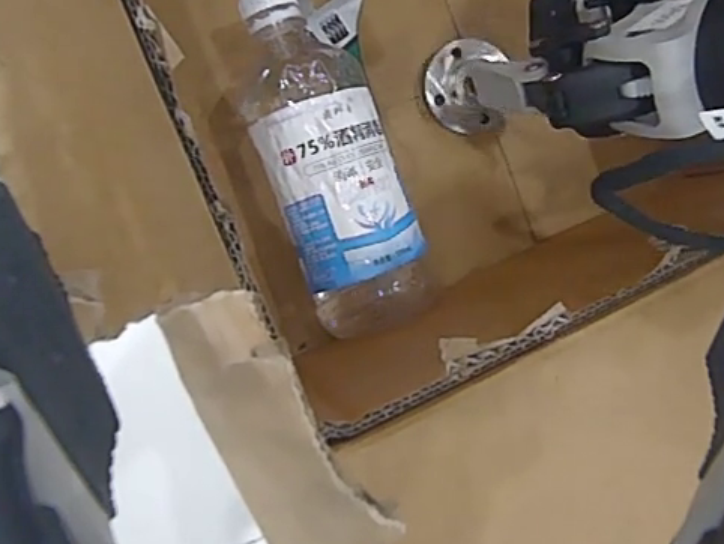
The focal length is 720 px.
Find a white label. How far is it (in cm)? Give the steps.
Position in the image: (329, 160)
Opposite edges: (306, 101), (370, 278)
Span in pixels = √((370 - 306)² + (278 - 101)²) = 188 px
Real span ≈ 9.1 cm
Depth = focal length · real span / span in pixels = 720 · 9.1 / 188 = 34.9 cm
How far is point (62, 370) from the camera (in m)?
0.099
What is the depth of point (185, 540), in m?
0.383
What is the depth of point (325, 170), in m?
0.347
